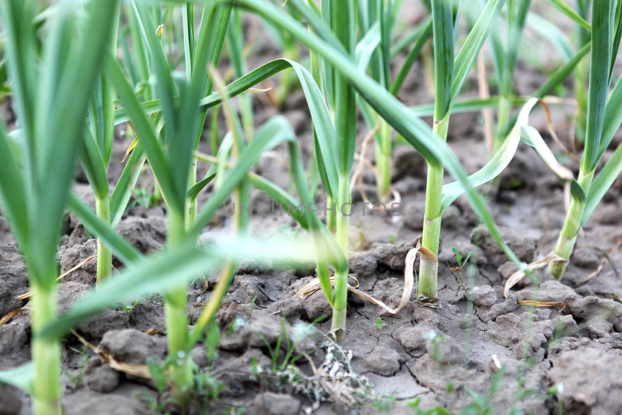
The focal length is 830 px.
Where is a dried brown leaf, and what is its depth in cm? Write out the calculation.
Position in the image: (378, 302)
Opposite edges: (298, 297), (437, 266)
Span in the image = sqrt((437 - 298)^2 + (297 - 266)^2) = 142 px
True span: about 8.9 cm
Distance from the camera = focal length * true span / span in the image = 830 * 8.9 / 142 = 52.0 cm
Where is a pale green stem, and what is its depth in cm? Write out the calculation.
Position in the image: (177, 321)
Opposite edges: (172, 211), (183, 405)
Span in the image = sqrt((183 - 172)^2 + (405 - 211)^2) = 194 px
True span: about 9.9 cm
Distance from the camera = focal length * true span / span in the image = 830 * 9.9 / 194 = 42.4 cm
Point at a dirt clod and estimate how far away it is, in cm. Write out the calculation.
Position in the image: (133, 346)
Opposite edges: (100, 342), (165, 349)
Span in the image = sqrt((165 - 100)^2 + (349 - 342)^2) = 65 px
True span: about 3.6 cm
Distance from the camera = focal length * true span / span in the image = 830 * 3.6 / 65 = 46.0 cm
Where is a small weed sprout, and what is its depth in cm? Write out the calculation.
Position in the image: (460, 268)
Opposite edges: (457, 248), (467, 295)
Span in the image = sqrt((467 - 457)^2 + (295 - 248)^2) = 48 px
True span: about 3.3 cm
Distance from the camera = focal length * true span / span in the image = 830 * 3.3 / 48 = 57.1 cm
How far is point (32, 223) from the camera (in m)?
0.380
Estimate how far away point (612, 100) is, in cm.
54.8
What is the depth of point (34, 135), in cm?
38.2
